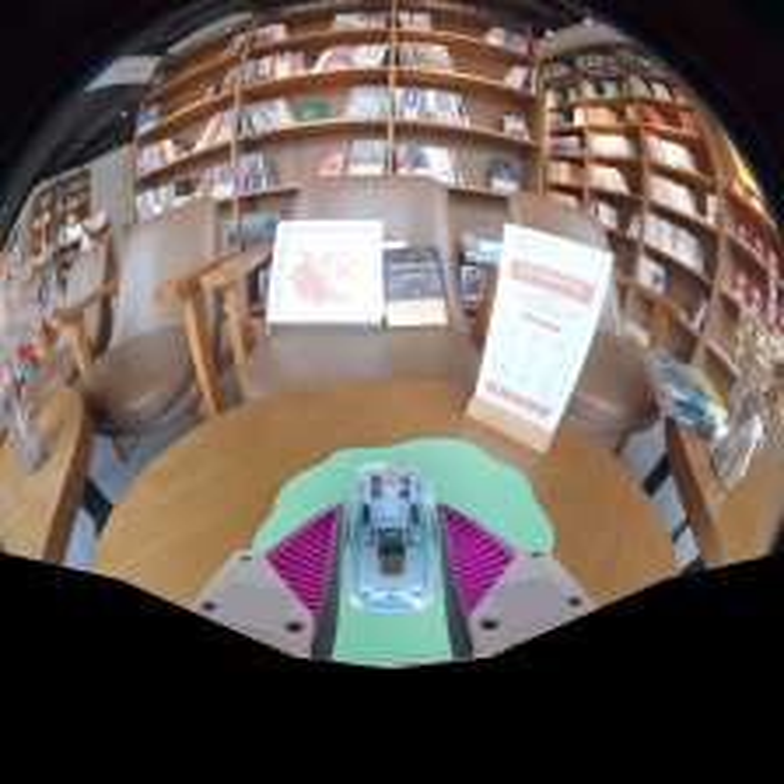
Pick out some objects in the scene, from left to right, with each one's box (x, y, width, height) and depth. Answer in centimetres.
- brown leather chair: [60, 200, 160, 238], 59.1 cm
- brown leather chair: [203, 175, 277, 224], 76.6 cm
- green mat: [252, 438, 301, 227], 28.0 cm
- white framed picture: [266, 220, 119, 106], 74.1 cm
- dark blue book: [385, 245, 63, 81], 75.9 cm
- white menu sign: [469, 224, 143, 228], 23.9 cm
- dark blue book: [490, 158, 28, 34], 140.9 cm
- brown leather chair: [508, 192, 154, 246], 55.5 cm

